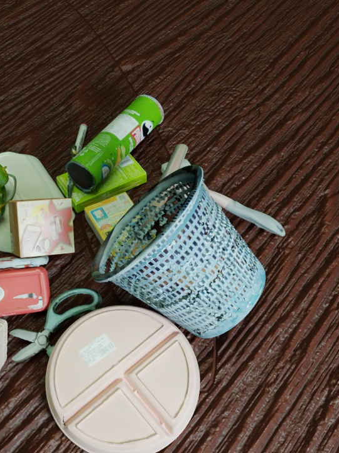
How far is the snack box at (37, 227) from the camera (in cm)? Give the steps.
Opposite edges: (10, 227), (73, 227)
Physical size parallel to the image plane ≈ 10.8 cm
Size in the image = 73 − 10 = 63 px
Focal length ≈ 580 px
Depth = focal length × physical size ÷ size in the image = 580 × 10.8 ÷ 63 = 99.4 cm
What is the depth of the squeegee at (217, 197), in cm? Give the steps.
Opposite edges: (161, 170), (284, 230)
Physical size parallel to the image plane ≈ 24.7 cm
Size in the image = √((284 − 161)² + (230 − 170)²) = 137 px
Depth = focal length × physical size ÷ size in the image = 580 × 24.7 ÷ 137 = 104.6 cm
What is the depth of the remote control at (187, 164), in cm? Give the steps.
Opposite edges: (162, 163), (227, 202)
Physical size parallel to the image plane ≈ 14.5 cm
Size in the image = √((227 − 162)² + (202 − 163)²) = 76 px
Depth = focal length × physical size ÷ size in the image = 580 × 14.5 ÷ 76 = 110.7 cm
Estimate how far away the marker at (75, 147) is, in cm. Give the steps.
Opposite edges: (85, 123), (67, 171)
Physical size parallel to the image plane ≈ 10.4 cm
Size in the image = √((85 − 67)² + (171 − 123)²) = 51 px
Depth = focal length × physical size ÷ size in the image = 580 × 10.4 ÷ 51 = 118.3 cm
